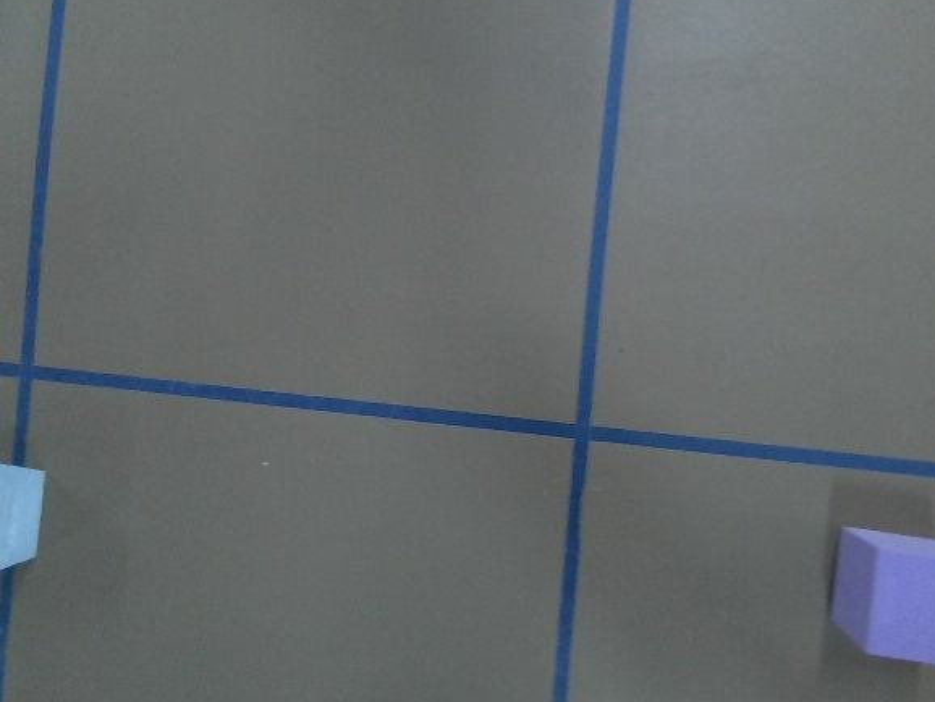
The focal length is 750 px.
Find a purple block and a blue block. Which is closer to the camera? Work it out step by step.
Purple block: at (909, 596), depth ≈ 42.0 cm
Blue block: at (16, 516), depth ≈ 49.3 cm
Compare the depths: 42.0 < 49.3
Answer: purple block
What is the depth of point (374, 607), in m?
0.505
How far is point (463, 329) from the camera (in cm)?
50.4
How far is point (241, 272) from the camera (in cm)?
51.7
